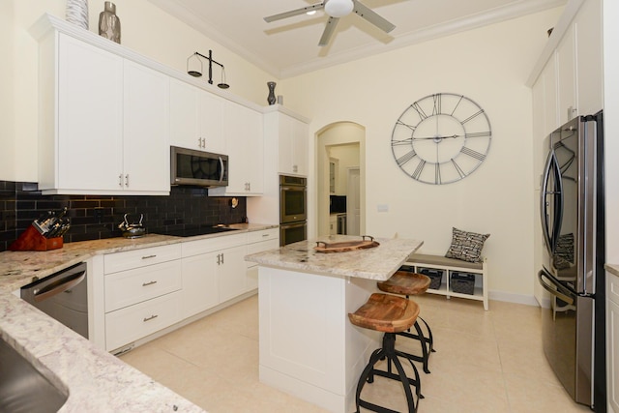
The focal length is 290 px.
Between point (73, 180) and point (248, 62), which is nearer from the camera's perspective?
point (73, 180)

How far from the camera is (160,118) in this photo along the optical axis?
110 inches

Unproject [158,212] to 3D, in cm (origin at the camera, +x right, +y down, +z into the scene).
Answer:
(-164, 6, 318)

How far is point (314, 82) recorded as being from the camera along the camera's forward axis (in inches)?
186

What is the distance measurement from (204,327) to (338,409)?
1662mm

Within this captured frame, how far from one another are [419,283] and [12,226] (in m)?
3.02

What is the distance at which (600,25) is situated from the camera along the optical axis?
1736 millimetres

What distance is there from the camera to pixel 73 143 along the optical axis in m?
2.19

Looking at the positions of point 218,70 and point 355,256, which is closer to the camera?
point 355,256

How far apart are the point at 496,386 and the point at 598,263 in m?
1.00

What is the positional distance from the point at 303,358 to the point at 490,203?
295cm

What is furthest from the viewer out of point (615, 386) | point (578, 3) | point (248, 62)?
point (248, 62)

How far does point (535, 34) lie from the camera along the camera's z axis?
129 inches

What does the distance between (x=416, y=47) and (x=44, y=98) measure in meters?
4.05

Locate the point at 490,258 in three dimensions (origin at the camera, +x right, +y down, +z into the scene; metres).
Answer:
(2.17, 0.63, 3.51)

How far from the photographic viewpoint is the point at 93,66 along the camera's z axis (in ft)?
7.50

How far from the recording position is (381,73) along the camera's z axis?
416 centimetres

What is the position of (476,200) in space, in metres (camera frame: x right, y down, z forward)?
(2.04, -0.07, 3.58)

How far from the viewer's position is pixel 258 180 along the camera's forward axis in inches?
162

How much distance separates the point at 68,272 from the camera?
1.86 metres

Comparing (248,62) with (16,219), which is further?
(248,62)

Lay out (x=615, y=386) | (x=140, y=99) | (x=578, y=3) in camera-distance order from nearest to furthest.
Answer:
(x=615, y=386) < (x=578, y=3) < (x=140, y=99)

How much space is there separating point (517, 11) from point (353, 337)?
3934 millimetres
